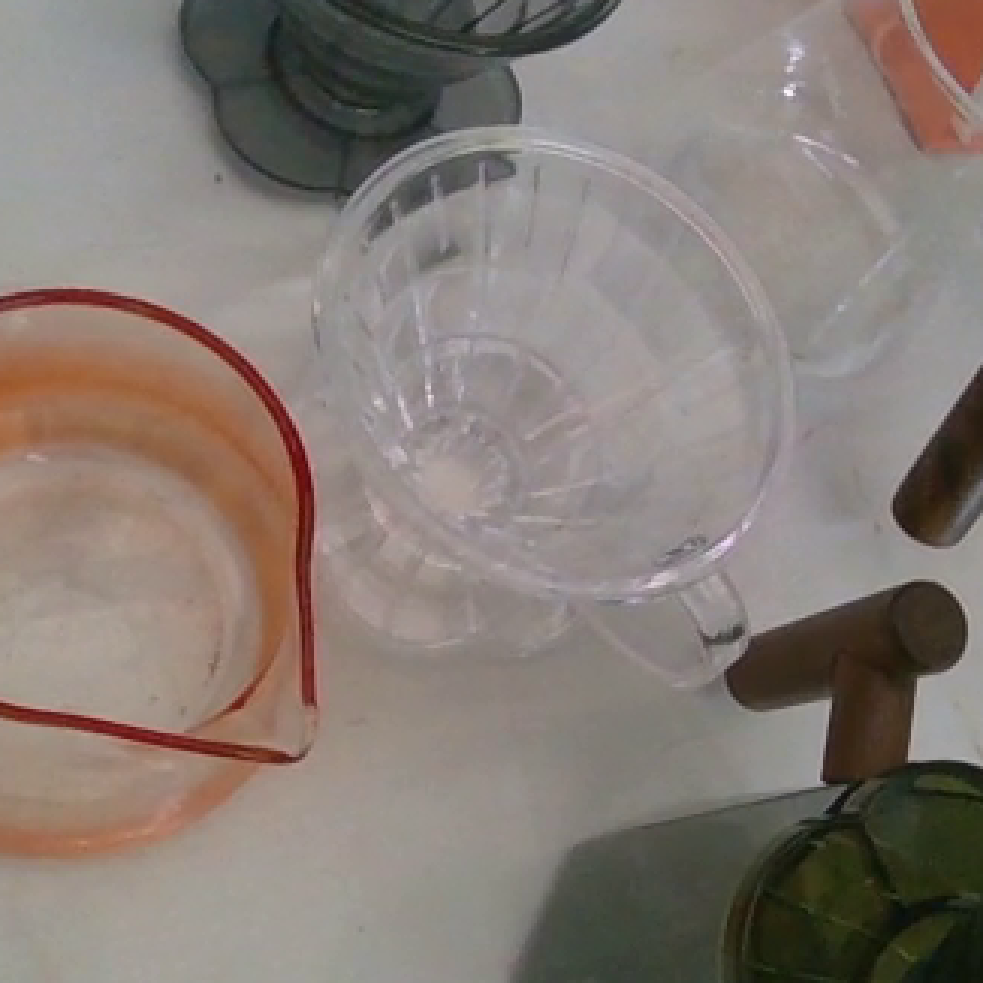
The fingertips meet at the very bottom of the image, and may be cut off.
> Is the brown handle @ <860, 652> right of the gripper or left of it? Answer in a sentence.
To grasp the brown handle @ <860, 652>, the jaws have to slide right.
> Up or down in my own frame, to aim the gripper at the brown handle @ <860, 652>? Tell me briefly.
You'd move down.
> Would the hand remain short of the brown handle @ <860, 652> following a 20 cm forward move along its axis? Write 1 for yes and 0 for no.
0
